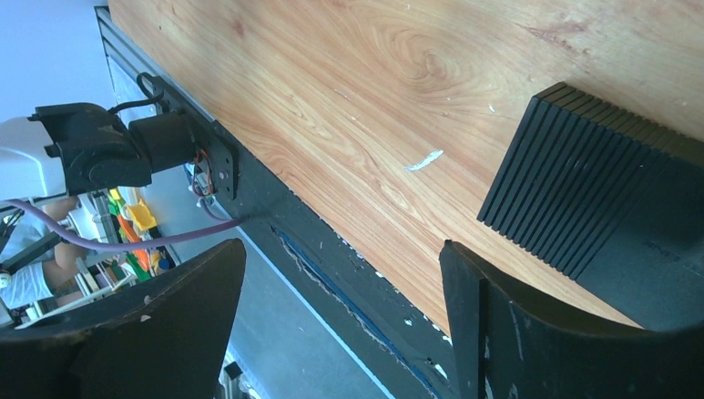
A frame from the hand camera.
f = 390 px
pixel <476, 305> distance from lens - 101 millimeters
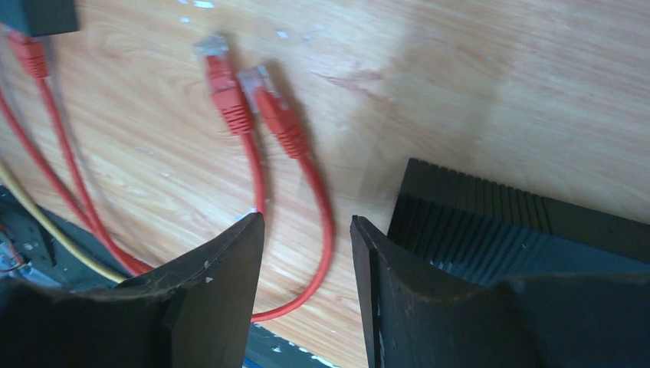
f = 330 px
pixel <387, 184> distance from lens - 148 millimeters
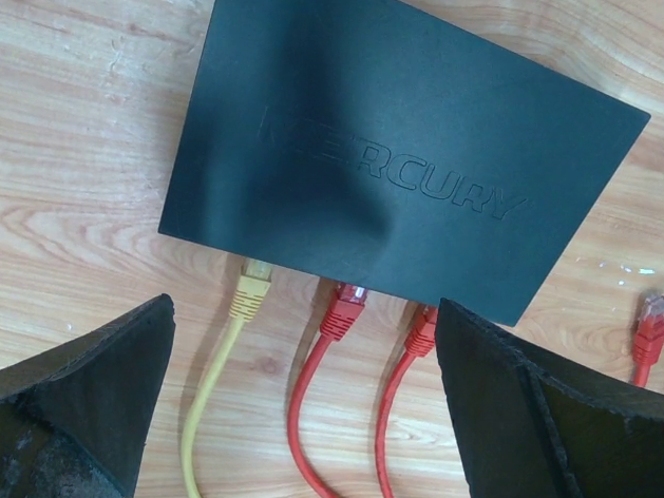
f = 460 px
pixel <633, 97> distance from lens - 197 millimeters
